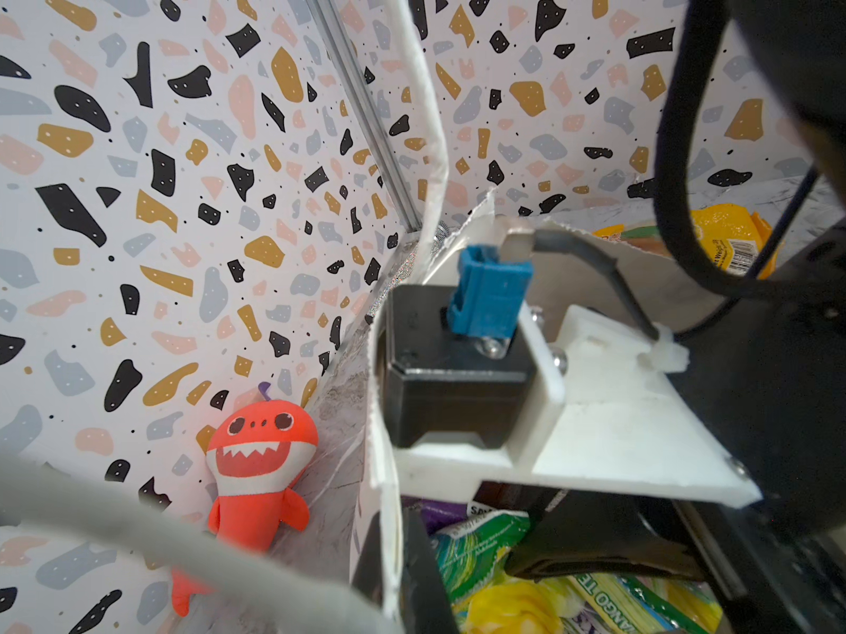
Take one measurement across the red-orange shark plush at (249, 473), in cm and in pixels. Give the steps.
Actual size ≈ 9.8 cm
Endpoints: (210, 469), (297, 479)
Apparent size = √((297 − 210)² + (479 − 469)²) = 88 px
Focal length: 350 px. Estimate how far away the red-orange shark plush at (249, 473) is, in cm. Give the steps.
Depth = focal length × actual size ÷ apparent size = 350 × 9.8 ÷ 88 = 39.0 cm
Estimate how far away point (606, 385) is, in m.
0.091
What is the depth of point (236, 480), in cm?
38.8
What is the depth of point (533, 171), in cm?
64.0
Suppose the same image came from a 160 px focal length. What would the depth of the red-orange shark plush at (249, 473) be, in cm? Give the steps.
Depth = focal length × actual size ÷ apparent size = 160 × 9.8 ÷ 88 = 17.8 cm
